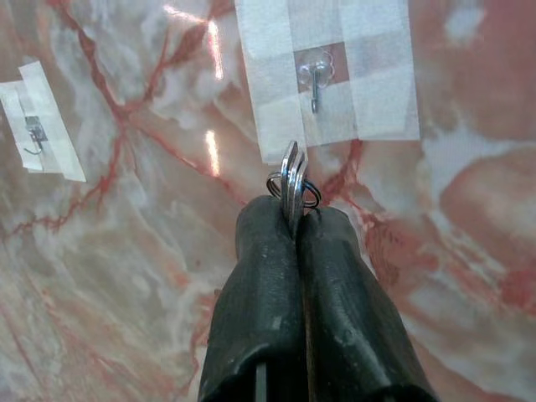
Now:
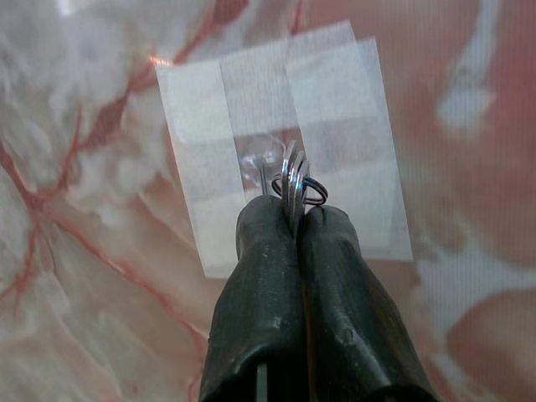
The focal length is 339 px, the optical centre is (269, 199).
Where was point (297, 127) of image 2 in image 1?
[342, 42]
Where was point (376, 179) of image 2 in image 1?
[398, 79]
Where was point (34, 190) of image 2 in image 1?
[123, 103]
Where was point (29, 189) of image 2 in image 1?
[118, 103]
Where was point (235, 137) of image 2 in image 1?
[295, 52]
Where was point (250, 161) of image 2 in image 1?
[306, 67]
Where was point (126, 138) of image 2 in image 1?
[205, 55]
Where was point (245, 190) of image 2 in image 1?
[300, 93]
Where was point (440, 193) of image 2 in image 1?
[443, 87]
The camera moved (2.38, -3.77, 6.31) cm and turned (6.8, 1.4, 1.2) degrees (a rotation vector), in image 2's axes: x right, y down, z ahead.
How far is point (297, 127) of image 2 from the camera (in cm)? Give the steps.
Same point in image 1: (342, 42)
Lens distortion: small
With the camera's turn undone = (342, 42) rotated by (-6.8, -1.4, -1.2) degrees = (328, 88)
Disparity in y = 88 - 127 = -39 px
Pixels from centre = 88 - 199 = -111 px
Depth = (focal length * move down - pixels from centre * move ahead) / disparity = (339 * (-3.77) - (-111) * 6.31) / (-39) = (-1278.03 - (-700.41)) / (-39) = -577.62 / (-39) = 14.8 cm
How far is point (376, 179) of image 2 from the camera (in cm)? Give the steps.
Same point in image 1: (398, 79)
Lens distortion: small
With the camera's turn undone = (398, 79) rotated by (-6.8, -1.4, -1.2) degrees = (382, 121)
Disparity in y = 121 - 179 = -58 px
Pixels from centre = 121 - 199 = -78 px
Depth = (focal length * move down - pixels from centre * move ahead) / disparity = (339 * (-3.77) - (-78) * 6.31) / (-58) = (-1278.03 - (-492.18)) / (-58) = -785.85 / (-58) = 13.5 cm
